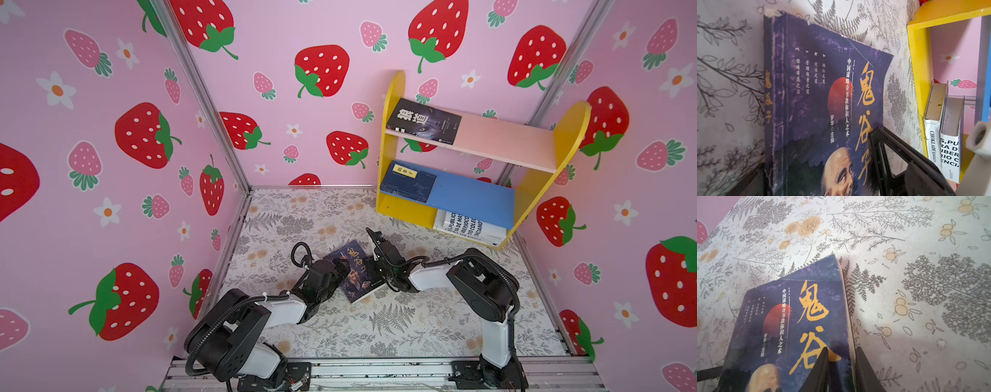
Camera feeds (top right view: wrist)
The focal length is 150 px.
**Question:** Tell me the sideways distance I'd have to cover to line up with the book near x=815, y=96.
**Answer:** About 1.5cm to the left, I think.

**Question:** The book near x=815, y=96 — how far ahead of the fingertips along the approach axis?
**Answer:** 3.2cm.

